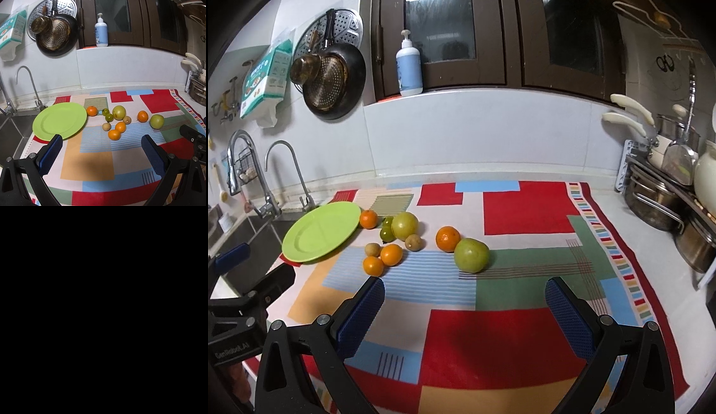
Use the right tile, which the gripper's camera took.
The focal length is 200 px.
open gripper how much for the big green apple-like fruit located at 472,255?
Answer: 2.0 in
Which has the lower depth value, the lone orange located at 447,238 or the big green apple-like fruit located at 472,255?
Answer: the big green apple-like fruit
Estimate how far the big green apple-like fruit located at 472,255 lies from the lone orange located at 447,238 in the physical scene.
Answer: 2.3 in
